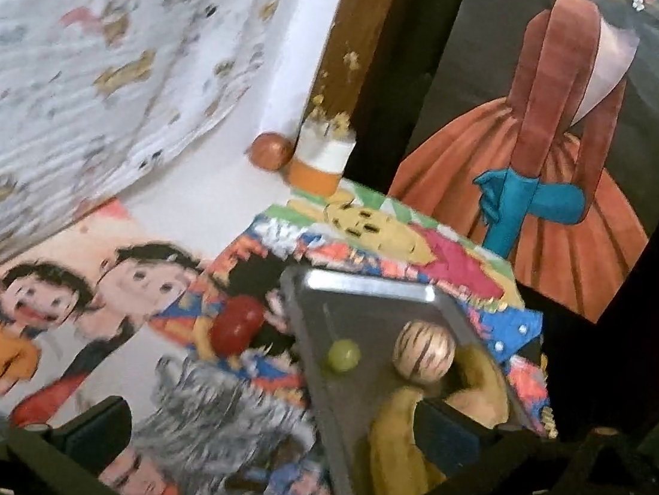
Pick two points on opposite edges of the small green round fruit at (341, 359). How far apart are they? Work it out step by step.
True span ≈ 2.9 cm
Opposite edges: (333, 372), (353, 341)
Apparent span = √((353 - 333)² + (372 - 341)²) = 37 px
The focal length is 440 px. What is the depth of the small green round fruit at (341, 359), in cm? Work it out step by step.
Distance from the camera = focal length · true span / apparent span = 440 · 2.9 / 37 = 34.5 cm
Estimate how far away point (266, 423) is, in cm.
28.3
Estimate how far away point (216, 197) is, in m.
0.56
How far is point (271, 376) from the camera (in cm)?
32.3
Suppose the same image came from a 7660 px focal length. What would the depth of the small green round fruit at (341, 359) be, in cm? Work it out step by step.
Distance from the camera = focal length · true span / apparent span = 7660 · 2.9 / 37 = 600.4 cm
